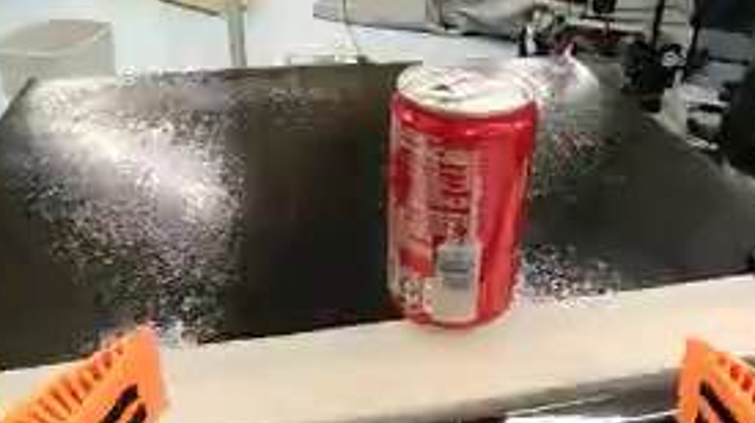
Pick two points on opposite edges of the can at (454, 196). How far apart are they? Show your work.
Real size ≈ 5.5 cm
Endpoints: (389, 189), (525, 204)
Size in the image = √((525 − 389)² + (204 − 189)²) = 137 px
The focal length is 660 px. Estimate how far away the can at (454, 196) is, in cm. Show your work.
Depth = focal length × real size / size in the image = 660 × 5.5 / 137 = 26.5 cm
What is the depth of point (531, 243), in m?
0.351
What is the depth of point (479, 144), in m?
0.238
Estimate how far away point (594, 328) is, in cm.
29.1
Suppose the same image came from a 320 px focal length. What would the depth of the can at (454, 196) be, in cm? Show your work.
Depth = focal length × real size / size in the image = 320 × 5.5 / 137 = 12.8 cm
